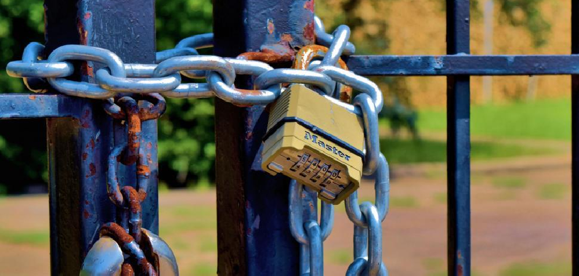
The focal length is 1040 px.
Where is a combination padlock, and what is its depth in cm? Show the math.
Location: (315, 143)
Endpoints: (278, 99), (353, 191)
Span in the image = sqrt((353 - 278)**2 + (191 - 99)**2) = 119 px
Physical span ~ 6.3 cm
Distance from the camera = focal length * physical span / span in the image = 1040 * 6.3 / 119 = 55.1 cm
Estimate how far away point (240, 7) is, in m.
0.59
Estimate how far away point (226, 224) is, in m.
0.63
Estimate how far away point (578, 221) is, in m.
0.77
